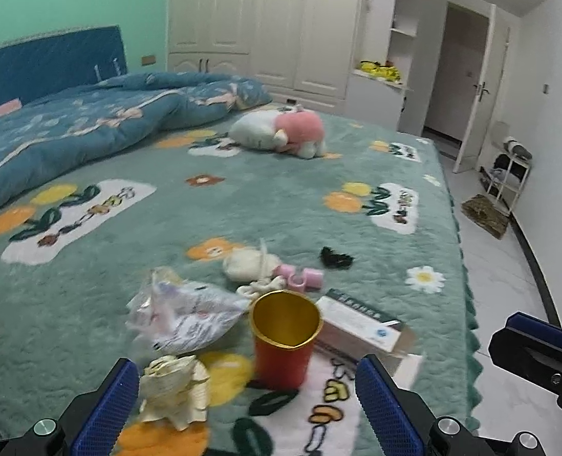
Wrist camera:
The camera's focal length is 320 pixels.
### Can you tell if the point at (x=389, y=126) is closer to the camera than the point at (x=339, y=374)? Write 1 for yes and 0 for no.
0

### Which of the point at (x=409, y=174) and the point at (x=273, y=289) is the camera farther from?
The point at (x=409, y=174).

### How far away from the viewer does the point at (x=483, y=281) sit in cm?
Depth: 140.4 centimetres.

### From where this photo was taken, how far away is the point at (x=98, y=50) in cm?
170.6 centimetres or so.

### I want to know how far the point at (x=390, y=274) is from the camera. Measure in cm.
Estimated at 46.1 centimetres.

